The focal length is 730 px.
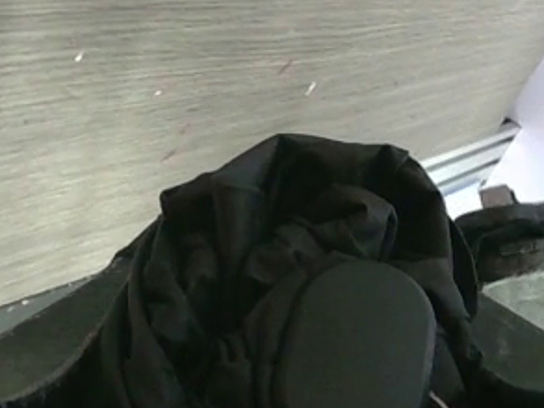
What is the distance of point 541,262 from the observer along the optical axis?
0.422ft

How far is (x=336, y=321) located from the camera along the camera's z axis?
7.8 cm

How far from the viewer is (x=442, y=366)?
0.266 ft

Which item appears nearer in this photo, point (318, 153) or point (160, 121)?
point (318, 153)

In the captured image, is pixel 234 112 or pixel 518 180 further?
pixel 518 180

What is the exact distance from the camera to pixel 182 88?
0.31m

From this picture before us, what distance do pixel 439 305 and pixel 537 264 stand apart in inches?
1.79

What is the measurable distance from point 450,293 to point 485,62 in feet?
1.64

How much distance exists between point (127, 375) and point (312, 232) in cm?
2.8

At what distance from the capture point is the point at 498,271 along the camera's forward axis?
128 millimetres

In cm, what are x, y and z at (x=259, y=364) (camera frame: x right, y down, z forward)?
(-0.1, 1.7, 8.0)

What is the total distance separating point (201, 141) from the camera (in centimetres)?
35.2

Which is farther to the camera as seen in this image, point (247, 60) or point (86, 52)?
point (247, 60)

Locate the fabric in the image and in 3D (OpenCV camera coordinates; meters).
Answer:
(227, 282), at (-0.005, 0.010, 0.091)

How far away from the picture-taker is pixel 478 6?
1.551 feet

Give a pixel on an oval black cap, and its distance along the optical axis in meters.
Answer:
(348, 360), 0.076 meters

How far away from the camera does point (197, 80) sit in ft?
1.04

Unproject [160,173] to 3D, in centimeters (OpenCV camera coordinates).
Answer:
(-5.2, -1.5, 34.5)

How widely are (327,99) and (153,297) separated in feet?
1.09
